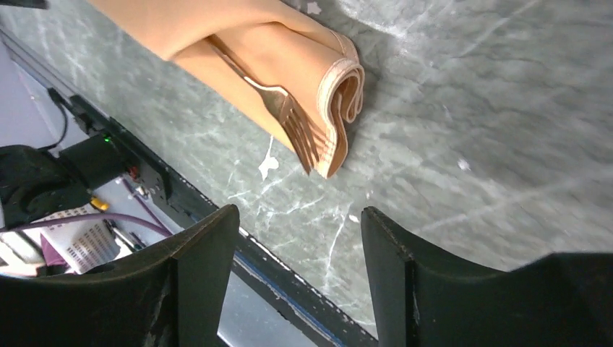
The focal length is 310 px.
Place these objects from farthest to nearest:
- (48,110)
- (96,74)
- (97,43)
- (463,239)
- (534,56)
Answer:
(48,110) → (96,74) → (97,43) → (463,239) → (534,56)

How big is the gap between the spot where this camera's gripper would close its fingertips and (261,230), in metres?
0.196

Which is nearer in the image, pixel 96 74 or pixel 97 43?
pixel 97 43

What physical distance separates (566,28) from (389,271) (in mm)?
106

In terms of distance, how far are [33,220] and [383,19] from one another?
16.82 inches

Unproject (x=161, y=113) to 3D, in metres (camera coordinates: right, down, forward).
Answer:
(-0.156, -0.061, 0.324)

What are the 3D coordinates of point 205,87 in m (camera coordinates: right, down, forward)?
(-0.086, -0.069, 0.254)

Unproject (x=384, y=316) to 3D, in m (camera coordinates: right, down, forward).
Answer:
(0.025, 0.050, 0.109)

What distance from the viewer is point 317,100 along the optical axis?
153mm

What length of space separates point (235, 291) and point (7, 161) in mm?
325

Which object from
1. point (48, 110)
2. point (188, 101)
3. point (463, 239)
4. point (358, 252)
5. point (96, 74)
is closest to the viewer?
point (463, 239)

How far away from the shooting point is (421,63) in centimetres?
14.6

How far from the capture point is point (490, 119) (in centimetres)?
14.1

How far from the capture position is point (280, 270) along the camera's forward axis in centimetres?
35.7

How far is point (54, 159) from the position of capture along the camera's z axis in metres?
0.378

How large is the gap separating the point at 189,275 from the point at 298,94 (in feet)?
0.373

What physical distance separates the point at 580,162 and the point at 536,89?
0.121ft

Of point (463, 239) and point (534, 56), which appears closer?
point (534, 56)

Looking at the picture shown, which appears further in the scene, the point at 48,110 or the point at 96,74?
the point at 48,110

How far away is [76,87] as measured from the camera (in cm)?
43.1

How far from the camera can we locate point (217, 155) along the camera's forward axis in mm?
302

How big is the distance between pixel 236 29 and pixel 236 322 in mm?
568

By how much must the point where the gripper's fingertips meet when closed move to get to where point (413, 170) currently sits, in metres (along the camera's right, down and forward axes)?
(0.064, -0.019, 0.032)

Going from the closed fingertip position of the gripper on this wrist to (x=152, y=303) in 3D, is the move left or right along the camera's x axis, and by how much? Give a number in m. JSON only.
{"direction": "left", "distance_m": 0.031}

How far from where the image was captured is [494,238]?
173 mm

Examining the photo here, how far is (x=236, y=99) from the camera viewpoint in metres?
0.214

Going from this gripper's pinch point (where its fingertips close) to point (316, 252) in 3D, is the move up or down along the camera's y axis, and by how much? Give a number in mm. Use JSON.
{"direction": "down", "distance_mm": 56}
